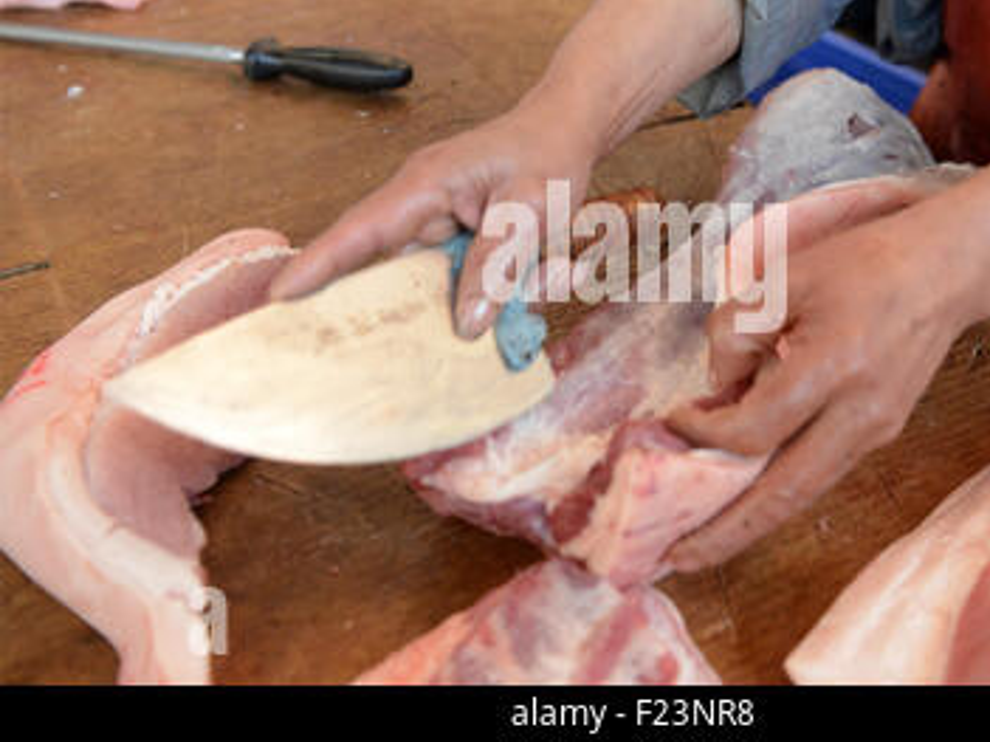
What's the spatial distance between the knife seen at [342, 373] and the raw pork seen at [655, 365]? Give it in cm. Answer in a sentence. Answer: Measured point to point, the knife seen at [342, 373] and the raw pork seen at [655, 365] are 17.1cm apart.
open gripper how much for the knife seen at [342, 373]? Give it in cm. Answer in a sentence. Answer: The real-world width of the knife seen at [342, 373] is close to 8.1cm.
